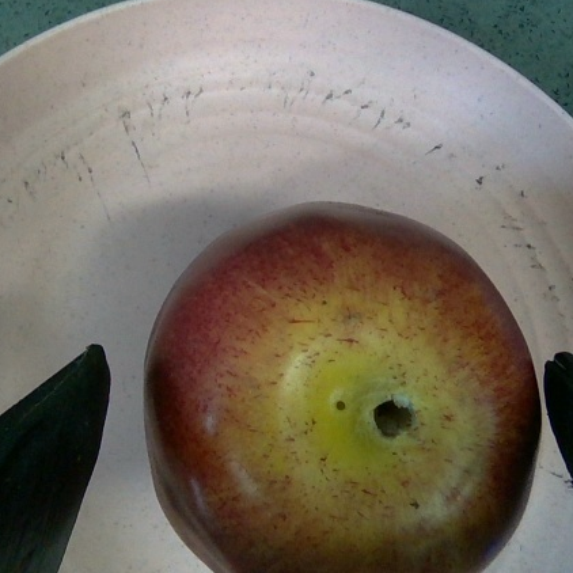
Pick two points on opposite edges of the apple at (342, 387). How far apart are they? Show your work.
Real size: about 6.8 cm
Edge pixels: (144, 387), (537, 387)
Size in the image = 537 - 144 = 393 px
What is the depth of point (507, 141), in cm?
17.5
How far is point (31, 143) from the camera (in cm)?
16.2
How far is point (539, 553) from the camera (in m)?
0.137
